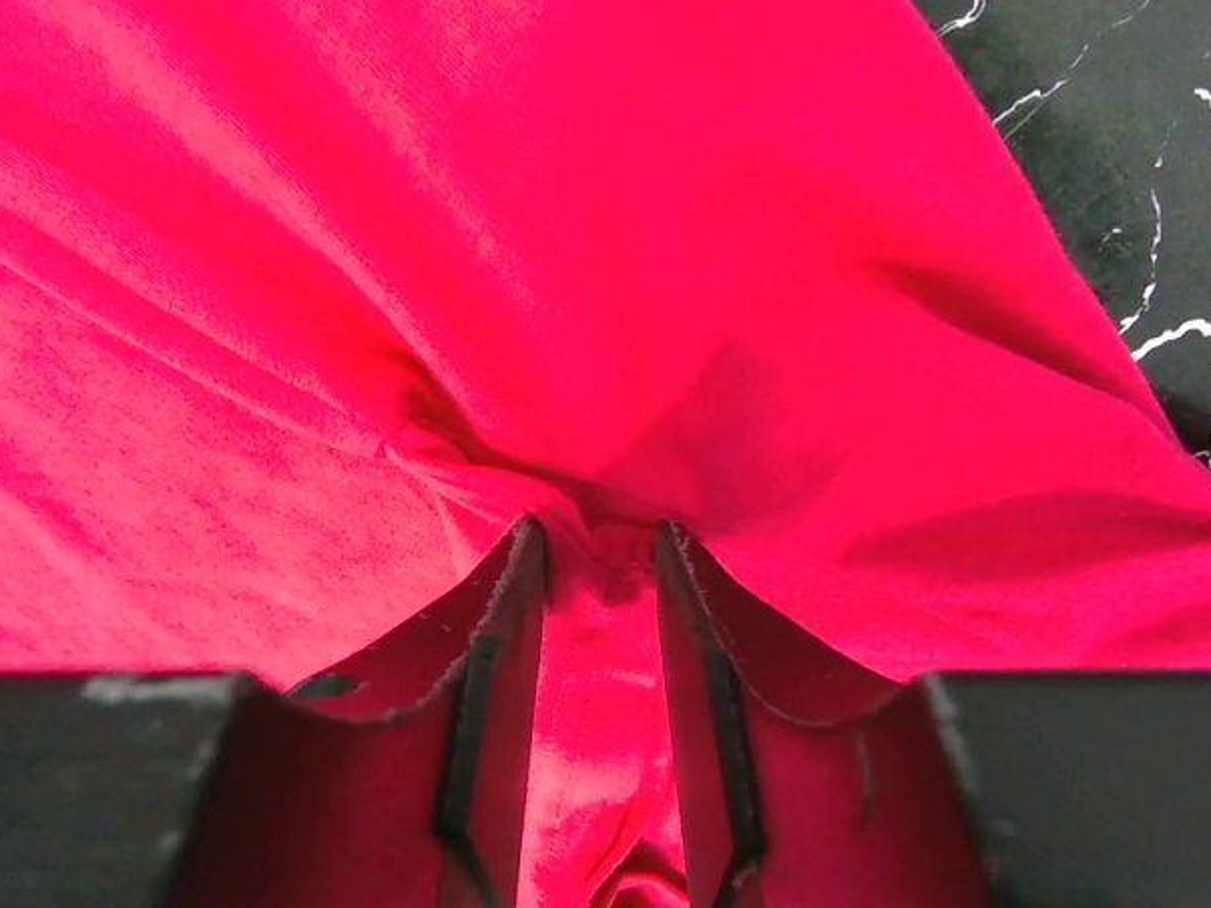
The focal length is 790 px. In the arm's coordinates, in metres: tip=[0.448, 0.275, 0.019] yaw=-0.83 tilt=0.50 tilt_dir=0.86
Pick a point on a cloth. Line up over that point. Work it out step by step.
Cloth: pixel (368, 254)
Spot straight below the gripper: (597, 536)
Offset right in the image ~ -0.038 m
Offset up in the image ~ 0.053 m
Image right, in the arm's axes = (cos(yaw), sin(yaw)) = (cos(-0.83), sin(-0.83)) = (0.675, -0.738)
Image up, in the arm's axes = (-sin(yaw), cos(yaw)) = (0.738, 0.675)
Move = offset right * image right + offset up * image up = -0.038 * (0.675, -0.738) + 0.053 * (0.738, 0.675) = (0.013, 0.064) m
Goal = tip + move = (0.448, 0.275) + (0.013, 0.064) = (0.461, 0.339) m
Distance to move = sqrt(0.013**2 + 0.064**2) = 0.065 m
Lined up already (within 0.02 m)? 0.065 >= 0.02, so no
